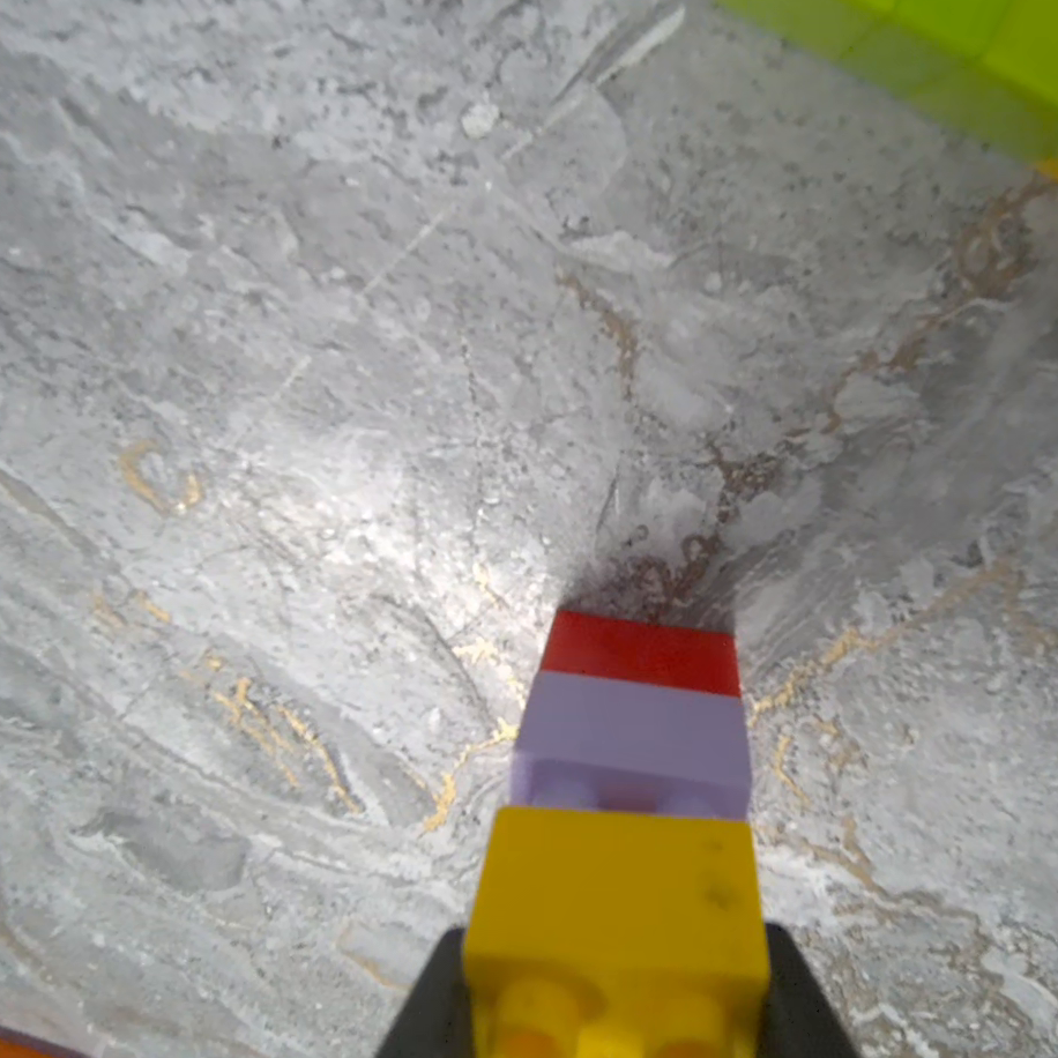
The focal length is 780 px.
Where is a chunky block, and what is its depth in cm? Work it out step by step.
Position in the image: (612, 943)
Endpoints: (467, 983), (761, 1004)
Apparent size = sqrt((761 - 467)^2 + (1004 - 983)^2) = 295 px
True size: about 3.0 cm
Depth = focal length * true size / apparent size = 780 * 3.0 / 295 = 7.9 cm
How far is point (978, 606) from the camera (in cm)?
12.9
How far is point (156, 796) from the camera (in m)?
0.155
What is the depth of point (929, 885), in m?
0.150
